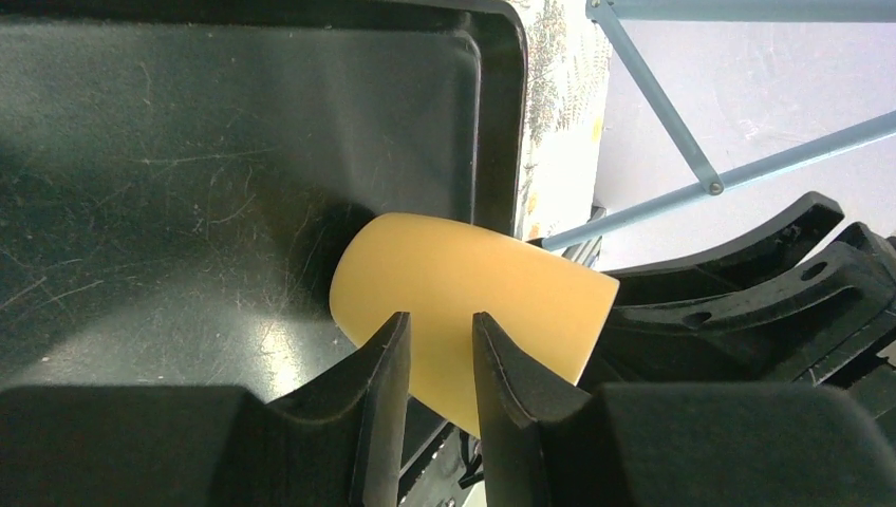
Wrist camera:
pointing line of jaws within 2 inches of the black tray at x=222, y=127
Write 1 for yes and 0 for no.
0
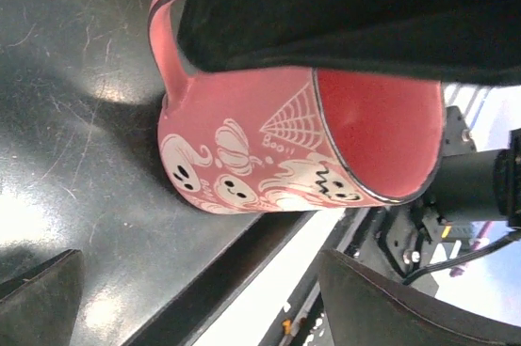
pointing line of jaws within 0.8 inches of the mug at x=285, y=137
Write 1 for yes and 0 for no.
0
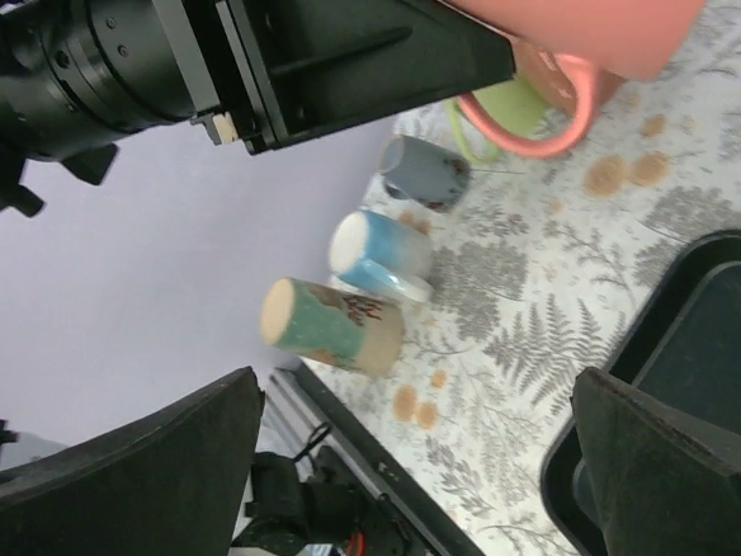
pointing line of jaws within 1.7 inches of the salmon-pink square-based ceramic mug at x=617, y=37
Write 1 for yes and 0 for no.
0
